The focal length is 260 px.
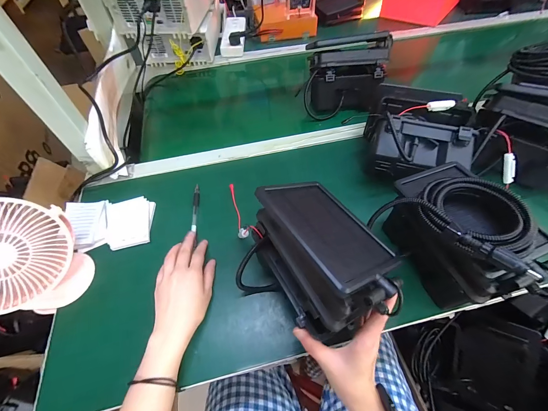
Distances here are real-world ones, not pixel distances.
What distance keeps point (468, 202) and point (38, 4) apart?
2.36 m

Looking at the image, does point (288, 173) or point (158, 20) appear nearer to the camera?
point (288, 173)

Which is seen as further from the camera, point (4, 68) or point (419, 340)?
point (419, 340)

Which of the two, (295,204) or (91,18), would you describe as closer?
(295,204)

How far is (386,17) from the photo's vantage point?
3.194 feet

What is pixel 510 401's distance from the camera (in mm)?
506

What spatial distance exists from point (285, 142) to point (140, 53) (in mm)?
566

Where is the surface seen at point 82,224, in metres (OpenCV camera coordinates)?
(-0.346, 0.035, 0.461)

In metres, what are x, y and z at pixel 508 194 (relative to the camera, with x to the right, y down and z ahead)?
(0.281, -0.013, 0.306)

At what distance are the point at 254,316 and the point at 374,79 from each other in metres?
0.57

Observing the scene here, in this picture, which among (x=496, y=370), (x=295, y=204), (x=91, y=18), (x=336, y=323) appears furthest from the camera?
(x=91, y=18)

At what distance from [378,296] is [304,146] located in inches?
16.28

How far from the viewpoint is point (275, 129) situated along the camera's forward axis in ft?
3.17

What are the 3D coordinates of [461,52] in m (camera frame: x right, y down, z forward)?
(1.184, -0.966, 1.613)

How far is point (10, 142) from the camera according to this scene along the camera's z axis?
106.6cm

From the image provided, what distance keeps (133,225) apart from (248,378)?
0.38 metres

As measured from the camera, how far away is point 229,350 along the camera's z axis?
368 mm

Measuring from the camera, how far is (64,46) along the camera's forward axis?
5.089 ft

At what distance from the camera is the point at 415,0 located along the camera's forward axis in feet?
2.94

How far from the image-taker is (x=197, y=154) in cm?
58.6

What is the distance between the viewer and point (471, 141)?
43.5cm

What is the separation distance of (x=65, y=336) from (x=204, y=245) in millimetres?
236

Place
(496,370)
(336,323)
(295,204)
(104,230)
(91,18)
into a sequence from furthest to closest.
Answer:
(91,18), (496,370), (104,230), (295,204), (336,323)
